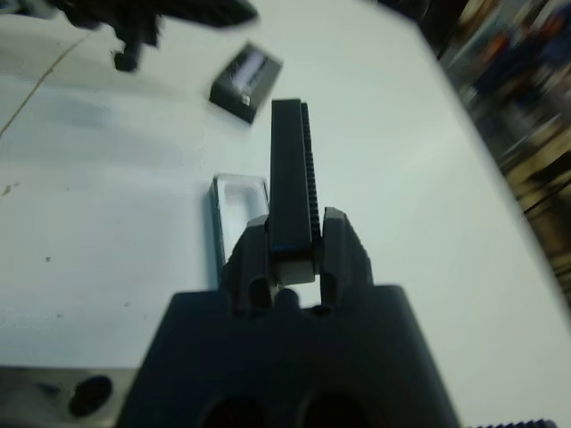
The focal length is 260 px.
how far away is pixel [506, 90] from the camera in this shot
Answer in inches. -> In this image, the depth of pixel [506, 90] is roughly 102.4 in.
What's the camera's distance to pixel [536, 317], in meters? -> Measured from the camera, pixel [536, 317] is 0.403 m away.
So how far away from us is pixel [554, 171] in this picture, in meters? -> Looking through the camera, pixel [554, 171] is about 1.857 m away.
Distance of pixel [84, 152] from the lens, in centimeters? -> From the viewpoint of this photo, pixel [84, 152] is 21.3 cm away.
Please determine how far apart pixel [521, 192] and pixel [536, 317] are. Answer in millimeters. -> The distance from pixel [521, 192] to pixel [536, 317] is 2409 mm.
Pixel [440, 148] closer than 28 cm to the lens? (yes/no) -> No
